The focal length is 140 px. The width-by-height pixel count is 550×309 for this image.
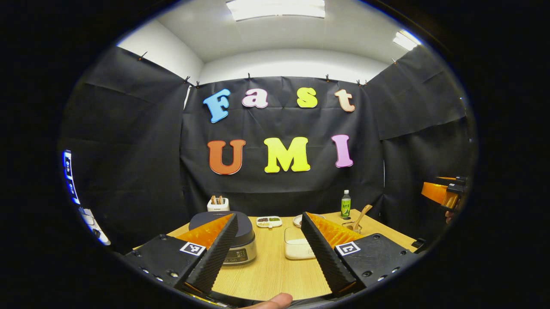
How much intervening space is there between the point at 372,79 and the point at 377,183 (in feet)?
3.757

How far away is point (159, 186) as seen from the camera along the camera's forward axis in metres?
0.720

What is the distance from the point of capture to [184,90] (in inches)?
37.10

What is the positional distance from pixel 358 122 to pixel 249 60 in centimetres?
180.4

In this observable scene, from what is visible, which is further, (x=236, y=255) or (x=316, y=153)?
(x=316, y=153)

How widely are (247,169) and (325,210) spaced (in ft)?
2.327

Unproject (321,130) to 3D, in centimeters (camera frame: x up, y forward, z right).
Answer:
(22.8, 103.7, 37.4)

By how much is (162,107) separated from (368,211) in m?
2.000

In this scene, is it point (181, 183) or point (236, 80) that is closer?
point (181, 183)

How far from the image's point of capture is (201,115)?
3.412 ft

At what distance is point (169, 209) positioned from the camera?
0.755 m

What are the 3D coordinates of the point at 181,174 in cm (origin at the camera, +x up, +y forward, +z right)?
(-17.9, 93.4, -76.2)

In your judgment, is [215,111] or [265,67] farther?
[265,67]

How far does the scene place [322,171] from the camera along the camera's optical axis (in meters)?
0.983

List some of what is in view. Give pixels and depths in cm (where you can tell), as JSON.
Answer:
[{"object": "rice cooker", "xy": [240, 240], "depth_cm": 30.1}, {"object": "tabletop", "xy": [275, 270]}]

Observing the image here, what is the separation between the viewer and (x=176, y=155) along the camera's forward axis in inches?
35.51

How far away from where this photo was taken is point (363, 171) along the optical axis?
96.7 centimetres

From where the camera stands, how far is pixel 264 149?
1027 mm
